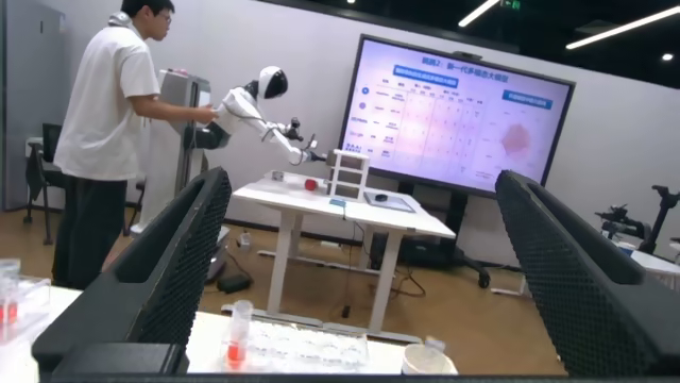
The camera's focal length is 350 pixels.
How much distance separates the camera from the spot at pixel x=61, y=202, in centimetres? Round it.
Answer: The depth is 308 centimetres.
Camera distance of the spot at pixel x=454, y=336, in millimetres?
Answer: Around 2174 millimetres.
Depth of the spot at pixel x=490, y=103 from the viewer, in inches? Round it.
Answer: Depth: 119 inches.
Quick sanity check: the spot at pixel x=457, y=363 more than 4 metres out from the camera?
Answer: nope
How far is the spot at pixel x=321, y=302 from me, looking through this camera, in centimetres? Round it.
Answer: 230 centimetres from the camera.
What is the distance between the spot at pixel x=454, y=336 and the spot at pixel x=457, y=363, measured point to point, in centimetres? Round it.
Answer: approx 29 centimetres
